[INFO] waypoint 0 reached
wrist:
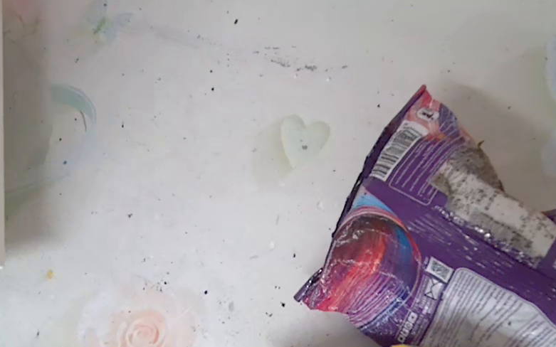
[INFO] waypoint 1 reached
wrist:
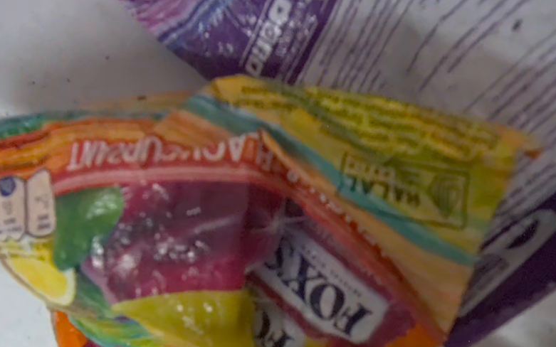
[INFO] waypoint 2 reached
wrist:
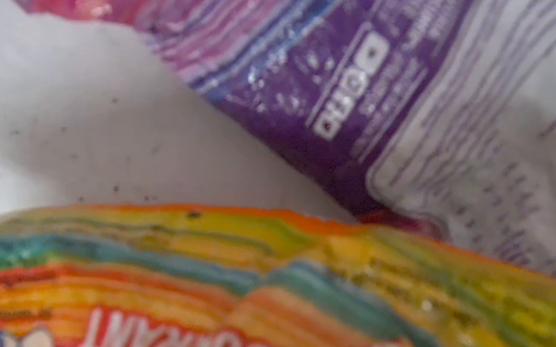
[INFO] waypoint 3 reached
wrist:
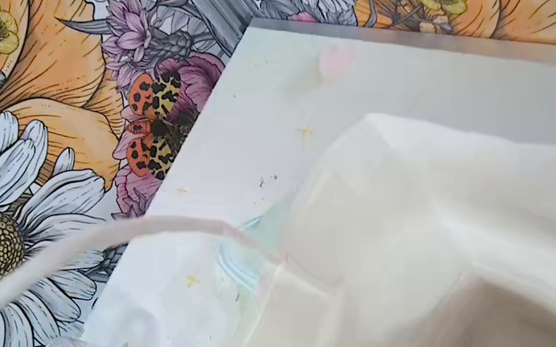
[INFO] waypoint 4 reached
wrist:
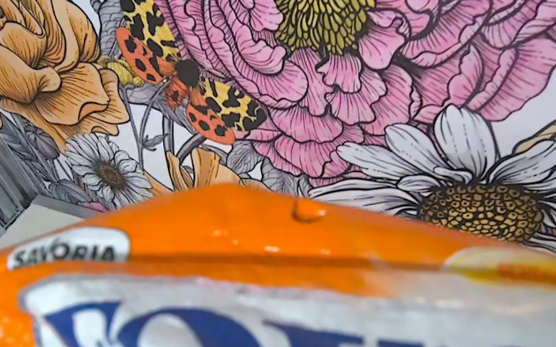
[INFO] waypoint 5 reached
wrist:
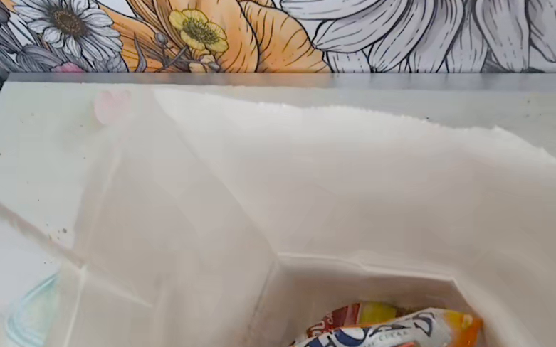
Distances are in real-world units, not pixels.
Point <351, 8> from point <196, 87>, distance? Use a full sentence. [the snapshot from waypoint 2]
The distance of point <351, 8> from point <196, 87> is about 29 millimetres.
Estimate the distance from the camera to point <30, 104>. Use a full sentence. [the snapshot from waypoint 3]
The camera sees point <30, 104> at a depth of 632 millimetres.
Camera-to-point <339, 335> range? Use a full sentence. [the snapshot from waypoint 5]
The range from the camera to point <339, 335> is 245 millimetres.
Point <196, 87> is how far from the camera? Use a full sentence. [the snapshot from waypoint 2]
Point <196, 87> sits 85 millimetres from the camera.
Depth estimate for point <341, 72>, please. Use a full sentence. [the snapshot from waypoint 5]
Point <341, 72> lies at roughly 545 millimetres from the camera.
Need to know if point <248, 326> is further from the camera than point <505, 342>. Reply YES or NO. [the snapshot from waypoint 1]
NO
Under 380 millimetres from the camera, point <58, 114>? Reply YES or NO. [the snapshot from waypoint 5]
NO
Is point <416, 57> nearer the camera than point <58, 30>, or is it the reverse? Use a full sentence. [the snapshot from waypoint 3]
In the depth comparison of point <416, 57> and point <58, 30>, the closer one is point <416, 57>.
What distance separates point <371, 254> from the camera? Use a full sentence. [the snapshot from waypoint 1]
Point <371, 254> sits 80 millimetres from the camera.
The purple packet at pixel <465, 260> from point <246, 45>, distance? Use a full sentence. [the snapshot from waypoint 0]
The 3D distance between the purple packet at pixel <465, 260> and point <246, 45> comes to 215 millimetres.
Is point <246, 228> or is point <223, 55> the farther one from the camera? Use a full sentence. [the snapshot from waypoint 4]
Of point <246, 228> and point <223, 55>, the one with the larger depth is point <223, 55>.
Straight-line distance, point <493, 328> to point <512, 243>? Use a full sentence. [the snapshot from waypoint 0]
As the crow flies, point <493, 328> to point <512, 243> is 39 millimetres.
